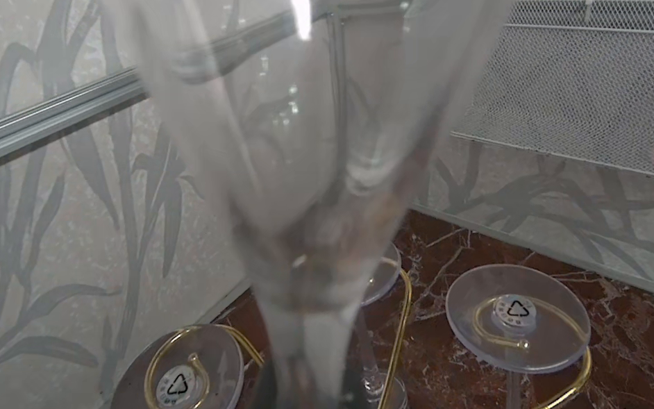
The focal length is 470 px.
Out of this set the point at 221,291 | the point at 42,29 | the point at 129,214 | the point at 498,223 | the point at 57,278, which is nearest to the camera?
the point at 42,29

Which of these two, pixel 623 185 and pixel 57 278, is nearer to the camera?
pixel 57 278

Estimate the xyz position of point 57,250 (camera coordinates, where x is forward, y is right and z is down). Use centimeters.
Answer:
(60.4, -34.4, 5.1)

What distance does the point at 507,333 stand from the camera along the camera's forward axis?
260 mm

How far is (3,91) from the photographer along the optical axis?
499mm

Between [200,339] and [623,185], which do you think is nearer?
[200,339]

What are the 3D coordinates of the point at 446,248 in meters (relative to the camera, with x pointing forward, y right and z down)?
(0.834, 0.205, 0.064)

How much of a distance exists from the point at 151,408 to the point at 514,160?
0.72 meters

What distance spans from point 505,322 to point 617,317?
0.52 m

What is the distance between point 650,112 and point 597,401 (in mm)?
338

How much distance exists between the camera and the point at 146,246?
0.70m

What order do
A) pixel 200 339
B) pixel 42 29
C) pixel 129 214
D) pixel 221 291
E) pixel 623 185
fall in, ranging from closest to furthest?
pixel 200 339, pixel 42 29, pixel 129 214, pixel 623 185, pixel 221 291

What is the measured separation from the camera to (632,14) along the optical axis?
569 millimetres

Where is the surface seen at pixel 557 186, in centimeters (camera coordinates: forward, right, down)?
(79.9, 38.5, -3.4)

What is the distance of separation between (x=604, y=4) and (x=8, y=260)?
0.80 meters

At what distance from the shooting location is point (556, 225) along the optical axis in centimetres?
83.6

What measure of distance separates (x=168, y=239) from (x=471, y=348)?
57.0cm

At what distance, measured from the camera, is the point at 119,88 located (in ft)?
1.89

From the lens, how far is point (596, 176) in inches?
29.45

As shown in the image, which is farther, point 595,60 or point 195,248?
point 195,248

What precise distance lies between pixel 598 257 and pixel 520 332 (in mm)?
661

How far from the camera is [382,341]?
0.71m

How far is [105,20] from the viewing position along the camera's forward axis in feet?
1.83
